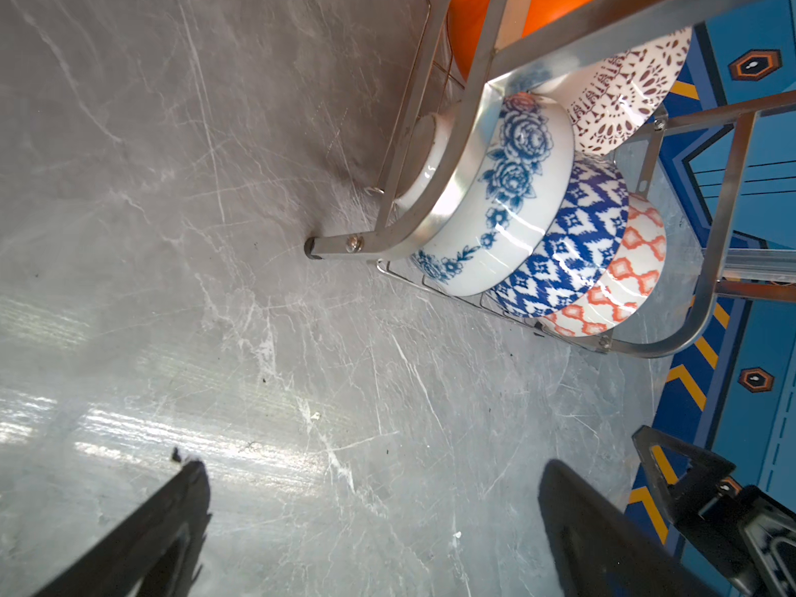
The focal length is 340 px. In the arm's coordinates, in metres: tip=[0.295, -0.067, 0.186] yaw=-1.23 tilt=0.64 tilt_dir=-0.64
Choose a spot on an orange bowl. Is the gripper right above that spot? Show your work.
Orange bowl: at (472, 8)
Going straight down, the gripper lands at: (240, 335)
Error right in the picture ≈ 0.118 m
Error up in the picture ≈ 0.187 m
Picture right, in the arm's axes = (cos(yaw), sin(yaw)) = (cos(-1.23), sin(-1.23)) = (0.334, -0.942)
Picture up, in the arm's axes = (-sin(yaw), cos(yaw)) = (0.942, 0.334)
Move = error right × picture right + error up × picture up = 0.118 × (0.334, -0.942) + 0.187 × (0.942, 0.334) = (0.216, -0.049) m
New position = tip + move = (0.295, -0.067) + (0.216, -0.049) = (0.511, -0.116) m
Length of the move = √(0.216² + (-0.049)²) = 0.221 m
Lined up (within 0.02 m)? 0.221 ≥ 0.02, so no
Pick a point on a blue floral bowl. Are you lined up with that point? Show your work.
Blue floral bowl: at (564, 268)
Going straight down, the gripper lands at: (240, 335)
Error right in the picture ≈ 0.155 m
Error up in the picture ≈ 0.046 m
Picture right, in the arm's axes = (cos(yaw), sin(yaw)) = (cos(-1.23), sin(-1.23)) = (0.334, -0.942)
Picture up, in the arm's axes = (-sin(yaw), cos(yaw)) = (0.942, 0.334)
Move = error right × picture right + error up × picture up = 0.155 × (0.334, -0.942) + 0.046 × (0.942, 0.334) = (0.095, -0.131) m
New position = tip + move = (0.295, -0.067) + (0.095, -0.131) = (0.390, -0.198) m
Length of the move = √(0.095² + (-0.131)²) = 0.162 m
Lined up (within 0.02 m)? 0.162 ≥ 0.02, so no
